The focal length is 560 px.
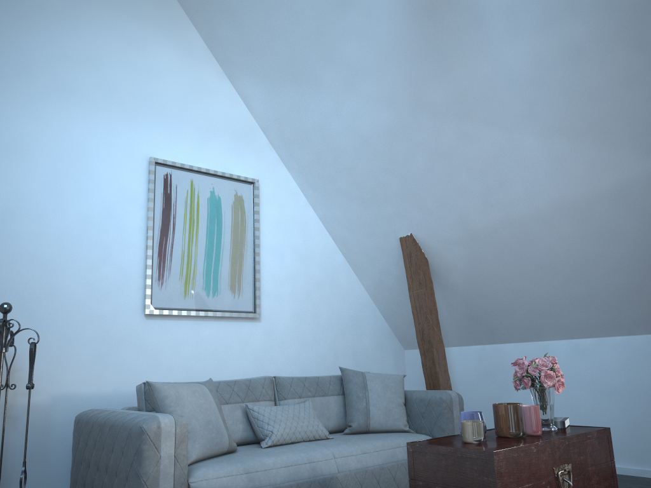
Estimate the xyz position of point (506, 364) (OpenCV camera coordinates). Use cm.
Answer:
(153, 102, 476)

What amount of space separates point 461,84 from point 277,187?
196 cm

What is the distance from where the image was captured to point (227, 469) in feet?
9.60

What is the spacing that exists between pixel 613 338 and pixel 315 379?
219 centimetres

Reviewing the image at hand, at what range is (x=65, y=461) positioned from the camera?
139 inches

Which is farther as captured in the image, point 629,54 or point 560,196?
point 560,196

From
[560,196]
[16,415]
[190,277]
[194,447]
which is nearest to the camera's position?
[194,447]

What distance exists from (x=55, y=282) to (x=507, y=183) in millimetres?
3103

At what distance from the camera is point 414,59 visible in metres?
3.76

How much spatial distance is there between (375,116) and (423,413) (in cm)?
221

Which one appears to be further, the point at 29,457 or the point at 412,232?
the point at 412,232

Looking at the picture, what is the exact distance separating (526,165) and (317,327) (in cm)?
227

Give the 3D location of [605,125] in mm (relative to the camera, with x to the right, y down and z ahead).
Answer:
(1636, -693, 3293)

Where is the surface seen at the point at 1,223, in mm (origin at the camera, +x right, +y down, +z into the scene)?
(-2048, -131, 3565)

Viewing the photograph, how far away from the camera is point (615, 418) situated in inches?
159

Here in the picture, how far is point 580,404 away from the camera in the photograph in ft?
13.9

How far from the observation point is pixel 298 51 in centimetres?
429

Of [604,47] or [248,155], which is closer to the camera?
[604,47]

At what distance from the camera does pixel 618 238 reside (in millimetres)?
3650

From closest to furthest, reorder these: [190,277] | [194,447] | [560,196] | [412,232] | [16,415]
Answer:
1. [194,447]
2. [16,415]
3. [560,196]
4. [190,277]
5. [412,232]

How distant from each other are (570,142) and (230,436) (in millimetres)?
2700

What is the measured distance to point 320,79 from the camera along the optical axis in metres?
4.31

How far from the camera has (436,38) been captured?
359 centimetres
